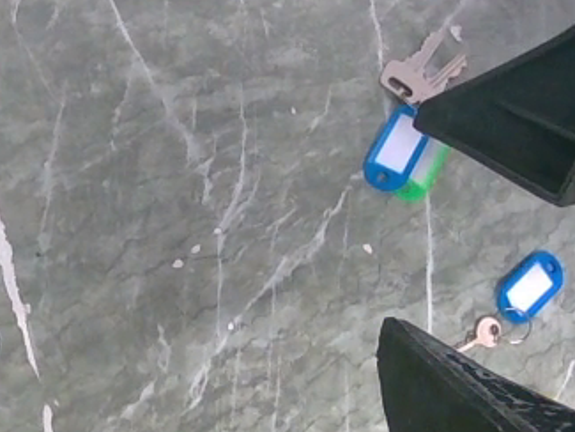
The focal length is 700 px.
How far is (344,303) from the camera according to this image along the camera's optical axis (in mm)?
324

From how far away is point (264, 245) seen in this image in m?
0.32

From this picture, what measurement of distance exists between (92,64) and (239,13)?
8.1 cm

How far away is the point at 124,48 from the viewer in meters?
0.32

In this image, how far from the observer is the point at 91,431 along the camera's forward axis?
0.869 feet

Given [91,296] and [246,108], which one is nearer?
[91,296]

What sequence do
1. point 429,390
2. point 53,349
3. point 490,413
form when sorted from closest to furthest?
point 490,413 < point 429,390 < point 53,349

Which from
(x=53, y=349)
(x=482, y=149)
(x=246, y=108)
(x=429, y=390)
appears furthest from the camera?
(x=246, y=108)

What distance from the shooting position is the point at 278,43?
35.1 centimetres

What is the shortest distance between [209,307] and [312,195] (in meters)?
0.07

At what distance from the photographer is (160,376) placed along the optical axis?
0.28 m

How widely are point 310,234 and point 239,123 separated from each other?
0.06 metres

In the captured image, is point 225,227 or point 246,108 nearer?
point 225,227

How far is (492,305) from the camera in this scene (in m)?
0.35

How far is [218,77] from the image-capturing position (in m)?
0.33

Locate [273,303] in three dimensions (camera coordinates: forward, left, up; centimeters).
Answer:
(31.0, 0.7, -3.9)

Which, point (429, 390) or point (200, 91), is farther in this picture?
point (200, 91)

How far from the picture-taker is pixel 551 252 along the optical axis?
1.240 ft

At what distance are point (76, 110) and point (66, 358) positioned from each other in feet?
0.36

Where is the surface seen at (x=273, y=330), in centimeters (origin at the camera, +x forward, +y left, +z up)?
(30.6, 0.7, -5.1)

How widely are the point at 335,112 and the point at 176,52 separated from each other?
0.275 feet

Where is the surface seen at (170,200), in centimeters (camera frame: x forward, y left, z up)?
(30.5, 5.2, 0.7)

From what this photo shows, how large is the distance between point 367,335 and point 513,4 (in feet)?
0.73
